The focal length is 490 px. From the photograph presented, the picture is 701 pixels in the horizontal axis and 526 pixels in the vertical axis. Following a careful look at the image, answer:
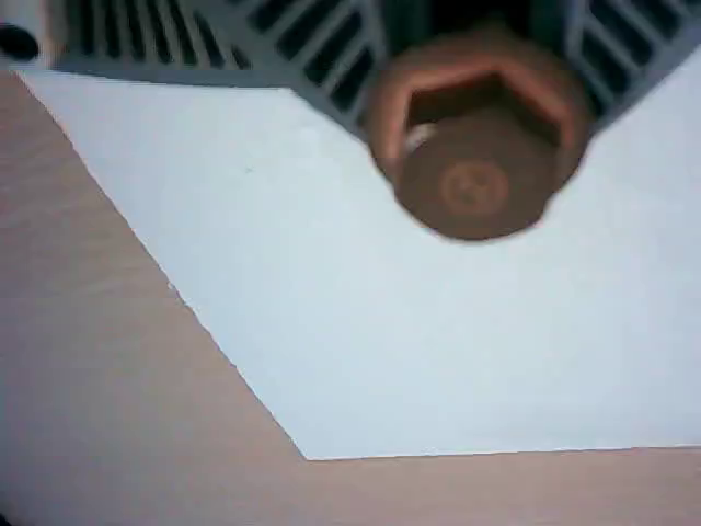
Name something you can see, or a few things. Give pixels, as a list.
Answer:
- bolt (473, 164)

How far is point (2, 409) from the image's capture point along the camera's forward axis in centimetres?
20.4
